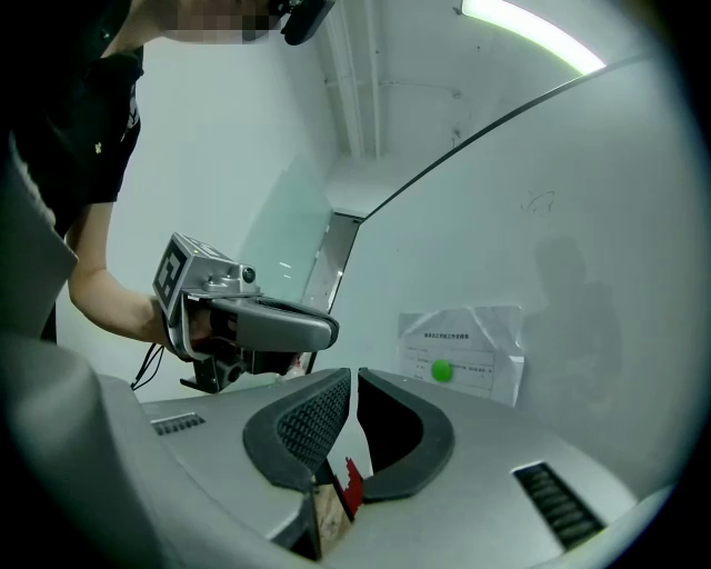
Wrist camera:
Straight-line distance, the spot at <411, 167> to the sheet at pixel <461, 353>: 264.6 centimeters.
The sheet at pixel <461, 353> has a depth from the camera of 18.6 centimeters.
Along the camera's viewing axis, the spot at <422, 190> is 41.0 centimeters out.
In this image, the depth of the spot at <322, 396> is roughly 7.1 centimeters.
